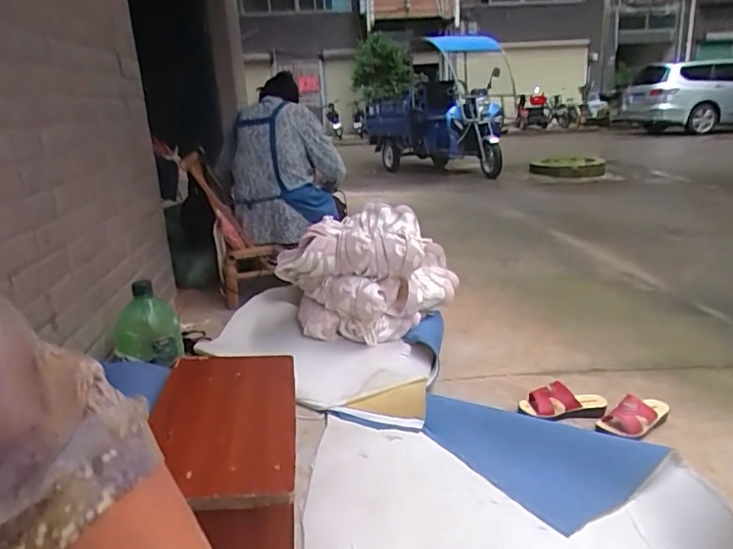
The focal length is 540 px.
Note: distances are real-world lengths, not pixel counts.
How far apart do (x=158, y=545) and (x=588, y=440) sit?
1.121 m

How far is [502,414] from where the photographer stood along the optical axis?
1296 millimetres

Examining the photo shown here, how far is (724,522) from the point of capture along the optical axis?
0.934m

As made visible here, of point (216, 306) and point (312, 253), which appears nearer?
point (312, 253)

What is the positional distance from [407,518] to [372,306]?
72.1 cm

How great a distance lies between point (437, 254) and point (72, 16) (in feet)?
3.903

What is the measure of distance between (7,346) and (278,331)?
1627 millimetres

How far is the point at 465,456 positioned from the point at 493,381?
0.345 m

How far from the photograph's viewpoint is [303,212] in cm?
194.1

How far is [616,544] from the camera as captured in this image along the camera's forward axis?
37.77 inches

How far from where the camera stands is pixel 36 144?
1.082m

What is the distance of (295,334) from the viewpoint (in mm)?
1783

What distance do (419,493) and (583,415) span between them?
504 millimetres

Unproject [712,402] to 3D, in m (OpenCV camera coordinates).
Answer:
(0.864, 0.319, 1.356)

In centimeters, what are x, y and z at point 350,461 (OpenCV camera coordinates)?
(-3.5, 40.8, 119.0)

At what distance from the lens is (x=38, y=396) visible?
0.846 ft

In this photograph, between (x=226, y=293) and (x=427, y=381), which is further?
(x=226, y=293)

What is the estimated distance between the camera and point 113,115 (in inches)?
57.47

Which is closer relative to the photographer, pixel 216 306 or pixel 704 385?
pixel 704 385

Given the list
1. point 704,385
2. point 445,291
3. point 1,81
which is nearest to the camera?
point 1,81

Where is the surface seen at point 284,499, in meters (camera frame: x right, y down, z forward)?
(-0.109, 0.301, 0.728)

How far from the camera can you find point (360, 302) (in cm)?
163.7

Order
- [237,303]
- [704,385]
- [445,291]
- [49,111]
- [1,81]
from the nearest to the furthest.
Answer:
[1,81], [49,111], [704,385], [445,291], [237,303]
